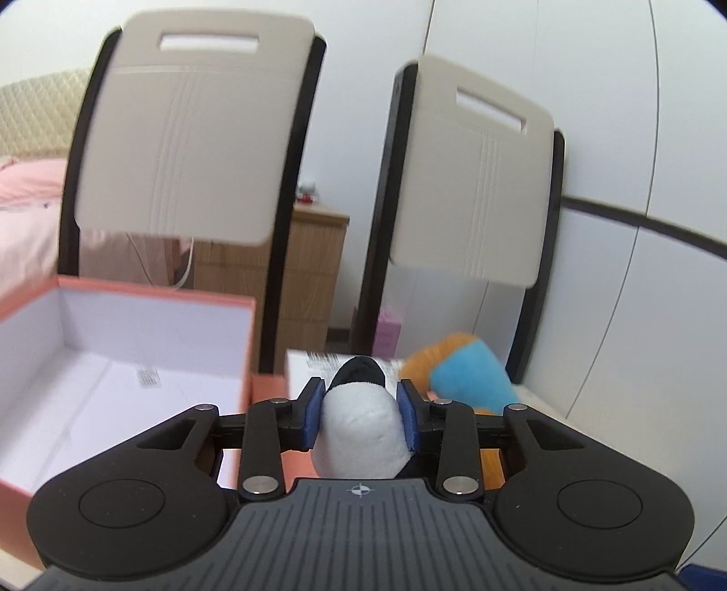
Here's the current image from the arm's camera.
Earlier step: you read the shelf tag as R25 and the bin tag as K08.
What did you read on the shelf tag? R25
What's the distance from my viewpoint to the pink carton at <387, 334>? 1178 millimeters
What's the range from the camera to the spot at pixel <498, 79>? 699 millimeters
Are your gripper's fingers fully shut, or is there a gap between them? Partly open, with a gap
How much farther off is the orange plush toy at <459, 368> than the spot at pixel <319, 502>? 221 millimeters
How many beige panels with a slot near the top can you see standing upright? Two
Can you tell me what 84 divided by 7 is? 84 divided by 7 is 12.
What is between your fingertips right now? A black and white soft object
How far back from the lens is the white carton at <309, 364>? 318 millimeters
